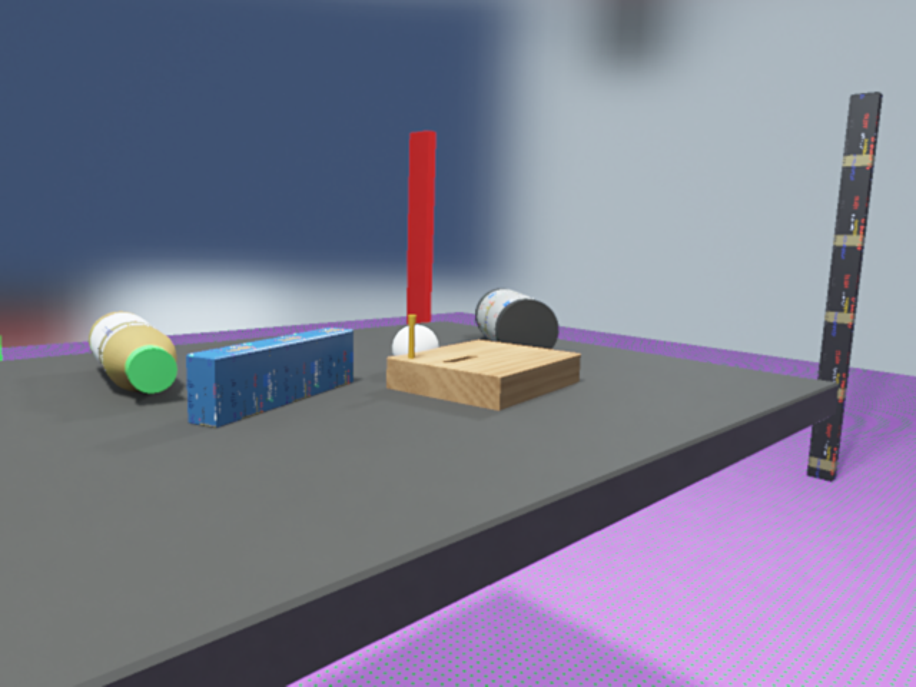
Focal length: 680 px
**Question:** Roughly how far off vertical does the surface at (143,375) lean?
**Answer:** 0°.

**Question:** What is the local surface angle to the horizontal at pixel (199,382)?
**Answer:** 90°.

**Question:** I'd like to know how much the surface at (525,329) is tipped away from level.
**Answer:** 90°.

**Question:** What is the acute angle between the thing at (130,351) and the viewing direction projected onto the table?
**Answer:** 34°.

